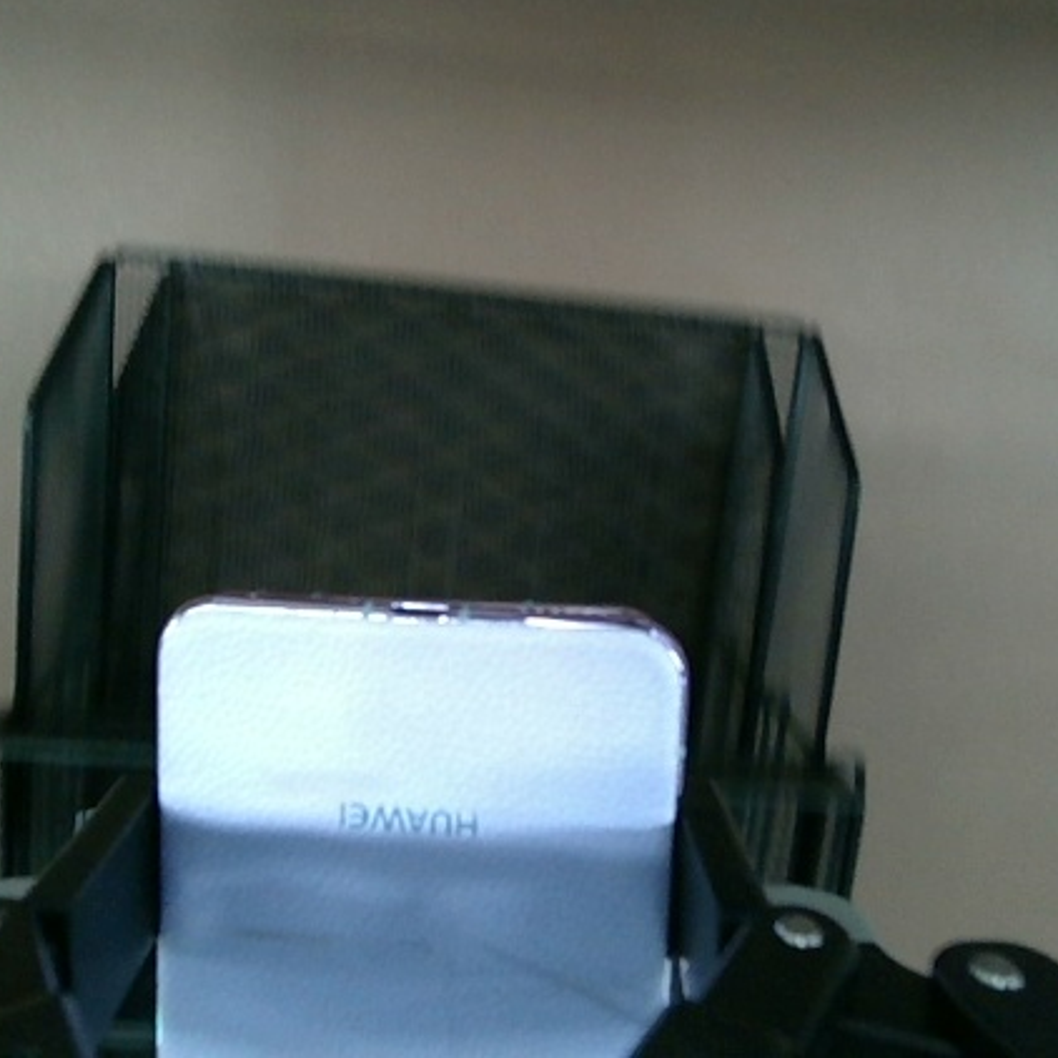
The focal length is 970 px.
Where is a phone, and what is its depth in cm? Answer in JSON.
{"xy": [419, 796], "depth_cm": 13.6}
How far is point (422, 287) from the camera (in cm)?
39.4
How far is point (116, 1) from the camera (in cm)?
37.5
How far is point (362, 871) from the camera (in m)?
0.137
